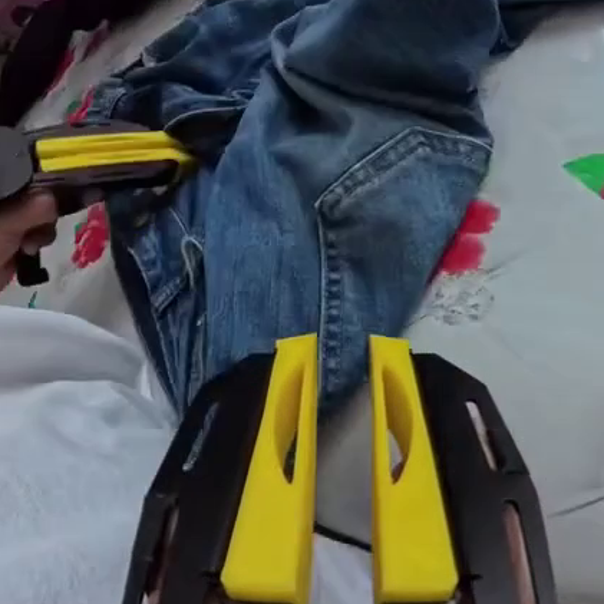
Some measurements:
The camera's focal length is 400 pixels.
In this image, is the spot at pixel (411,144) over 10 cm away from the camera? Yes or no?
Yes.
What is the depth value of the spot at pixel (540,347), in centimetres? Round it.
I'd say 16 cm.
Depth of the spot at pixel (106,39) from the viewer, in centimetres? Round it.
That's 57 cm.
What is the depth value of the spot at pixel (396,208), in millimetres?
Looks like 189 mm.
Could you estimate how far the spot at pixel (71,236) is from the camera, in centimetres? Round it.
42 cm.
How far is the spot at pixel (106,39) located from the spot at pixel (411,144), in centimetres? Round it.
They're about 66 cm apart.
